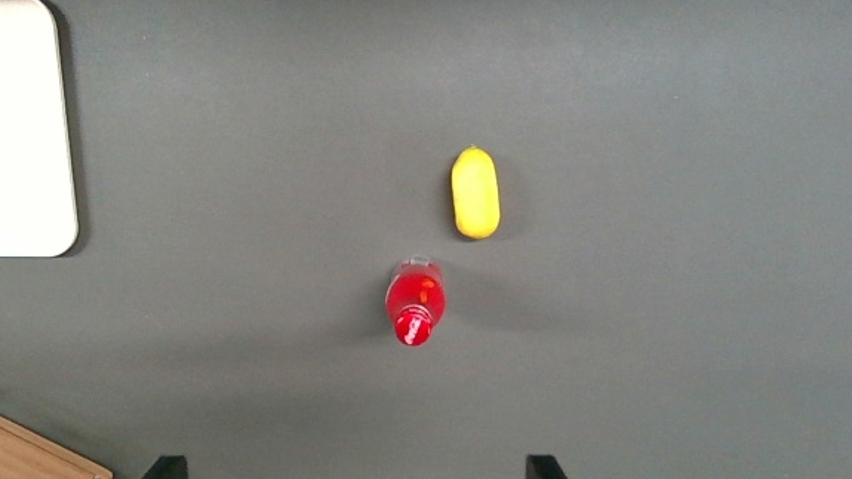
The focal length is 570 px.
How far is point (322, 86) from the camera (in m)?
0.57
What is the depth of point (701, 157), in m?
0.57
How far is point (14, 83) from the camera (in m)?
0.58
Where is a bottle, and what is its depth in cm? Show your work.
Position in the image: (417, 291)
Opposite edges: (385, 301), (445, 301)
Apparent span = 445 − 385 = 60 px
Physical span ≈ 5.1 cm
Depth = focal length × physical span ÷ apparent span = 570 × 5.1 ÷ 60 = 48.5 cm
